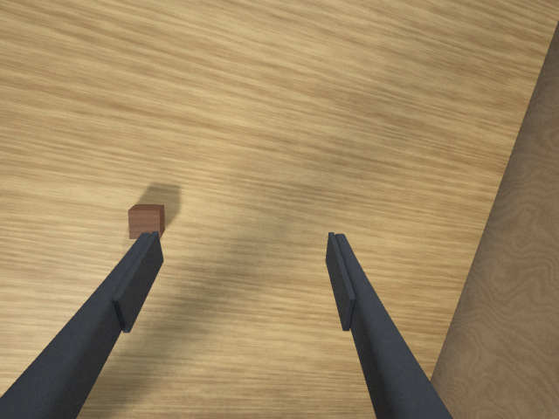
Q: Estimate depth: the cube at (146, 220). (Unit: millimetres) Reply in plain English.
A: In this image, the depth of the cube at (146, 220) is roughly 356 millimetres.
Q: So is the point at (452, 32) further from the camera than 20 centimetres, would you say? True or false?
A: True.
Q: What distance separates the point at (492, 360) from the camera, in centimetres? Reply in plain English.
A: Looking through the camera, the point at (492, 360) is about 46.4 centimetres away.
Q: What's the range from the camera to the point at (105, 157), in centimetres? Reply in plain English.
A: The point at (105, 157) sits 36.3 centimetres from the camera.
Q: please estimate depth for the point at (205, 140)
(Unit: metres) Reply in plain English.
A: In this image, the depth of the point at (205, 140) is roughly 0.380 metres.
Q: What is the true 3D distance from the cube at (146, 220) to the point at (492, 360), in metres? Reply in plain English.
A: The point at (492, 360) lies at a distance from the cube at (146, 220) of about 0.526 metres.
